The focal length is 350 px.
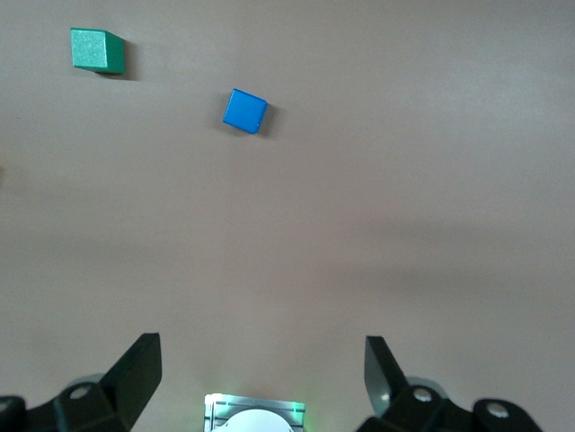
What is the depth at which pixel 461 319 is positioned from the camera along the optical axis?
625 mm

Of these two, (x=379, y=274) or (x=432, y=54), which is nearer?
(x=432, y=54)

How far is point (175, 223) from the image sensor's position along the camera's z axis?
0.585 meters

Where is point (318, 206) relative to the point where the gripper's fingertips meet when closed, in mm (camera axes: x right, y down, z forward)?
(58, -78, 411)

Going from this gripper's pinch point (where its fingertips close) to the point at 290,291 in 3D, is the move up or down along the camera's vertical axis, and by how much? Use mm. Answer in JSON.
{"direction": "down", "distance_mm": 70}

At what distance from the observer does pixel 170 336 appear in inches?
25.19

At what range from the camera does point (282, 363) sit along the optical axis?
2.138 ft

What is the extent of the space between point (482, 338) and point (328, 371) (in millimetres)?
290

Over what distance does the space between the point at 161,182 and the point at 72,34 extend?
23.0 cm

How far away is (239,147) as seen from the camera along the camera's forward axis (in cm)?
55.2

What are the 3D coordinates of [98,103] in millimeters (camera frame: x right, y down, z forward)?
(-298, -178, 537)

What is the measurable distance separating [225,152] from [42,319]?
0.463 metres

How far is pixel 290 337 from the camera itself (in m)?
0.637

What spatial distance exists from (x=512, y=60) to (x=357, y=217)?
32.9 centimetres

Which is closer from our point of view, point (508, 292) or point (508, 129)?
point (508, 129)

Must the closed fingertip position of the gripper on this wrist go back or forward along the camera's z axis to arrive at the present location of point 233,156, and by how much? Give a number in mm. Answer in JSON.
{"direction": "forward", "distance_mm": 392}

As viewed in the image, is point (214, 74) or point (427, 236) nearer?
point (214, 74)

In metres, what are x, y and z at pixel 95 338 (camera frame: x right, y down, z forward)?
(-0.362, 0.226, 0.643)

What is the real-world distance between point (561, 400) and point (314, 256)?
56.6cm

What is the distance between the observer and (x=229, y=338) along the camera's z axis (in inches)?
25.18

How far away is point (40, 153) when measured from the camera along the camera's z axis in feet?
1.828

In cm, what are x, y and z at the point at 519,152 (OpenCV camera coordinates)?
(36.7, -10.3, 54.9)

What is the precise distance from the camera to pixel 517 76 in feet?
1.709

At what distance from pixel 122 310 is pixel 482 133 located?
2.238 feet

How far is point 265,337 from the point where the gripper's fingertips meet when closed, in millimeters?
502
